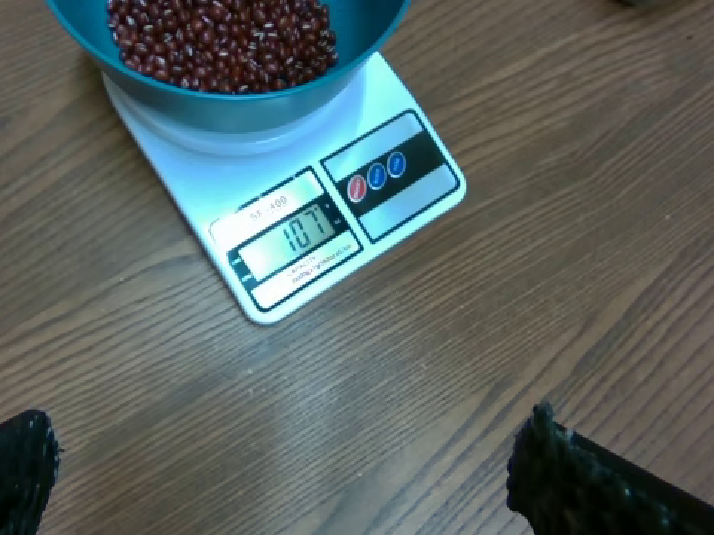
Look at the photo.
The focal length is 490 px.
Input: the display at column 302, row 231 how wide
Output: approx. 2.0 cm
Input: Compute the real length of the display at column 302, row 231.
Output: approx. 5.1 cm
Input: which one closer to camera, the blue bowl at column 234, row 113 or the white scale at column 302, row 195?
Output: the blue bowl
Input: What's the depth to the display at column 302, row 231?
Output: approx. 26.6 cm
